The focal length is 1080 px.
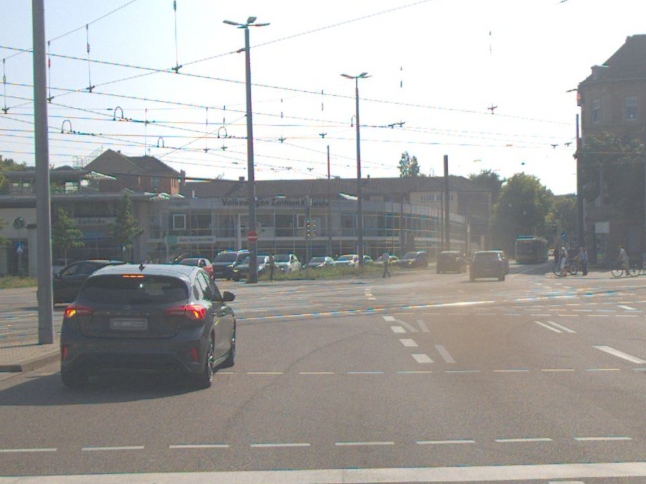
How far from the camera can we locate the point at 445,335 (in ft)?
70.1

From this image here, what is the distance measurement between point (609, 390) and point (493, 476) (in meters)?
5.24

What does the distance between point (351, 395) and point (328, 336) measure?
28.9 feet

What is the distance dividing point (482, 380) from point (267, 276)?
50.1 m

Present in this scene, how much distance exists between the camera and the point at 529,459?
8.24m

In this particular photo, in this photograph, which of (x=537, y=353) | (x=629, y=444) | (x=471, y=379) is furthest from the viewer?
(x=537, y=353)

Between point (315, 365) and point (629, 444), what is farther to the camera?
point (315, 365)

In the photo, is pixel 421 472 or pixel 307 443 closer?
pixel 421 472

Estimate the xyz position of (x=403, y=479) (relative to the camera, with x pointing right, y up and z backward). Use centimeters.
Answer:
(56, -160, -755)

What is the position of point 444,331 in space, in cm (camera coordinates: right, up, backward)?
(251, -178, -2216)

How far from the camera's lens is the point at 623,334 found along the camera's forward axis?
2151 centimetres

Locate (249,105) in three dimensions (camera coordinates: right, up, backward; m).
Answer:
(-4.07, 7.19, -59.56)

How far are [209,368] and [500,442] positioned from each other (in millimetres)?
4307

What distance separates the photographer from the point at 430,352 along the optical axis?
18025 mm

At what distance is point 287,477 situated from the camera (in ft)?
24.9

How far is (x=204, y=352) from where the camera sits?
12196 mm

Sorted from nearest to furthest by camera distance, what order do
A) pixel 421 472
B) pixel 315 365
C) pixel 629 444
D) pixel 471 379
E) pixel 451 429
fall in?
pixel 421 472 → pixel 629 444 → pixel 451 429 → pixel 471 379 → pixel 315 365

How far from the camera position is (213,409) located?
1108 cm

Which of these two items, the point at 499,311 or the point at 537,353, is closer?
the point at 537,353

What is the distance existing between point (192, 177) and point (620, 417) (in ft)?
168

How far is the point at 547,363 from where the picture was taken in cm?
1598

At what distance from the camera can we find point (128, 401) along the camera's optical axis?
462 inches

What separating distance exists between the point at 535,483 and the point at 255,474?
77.8 inches
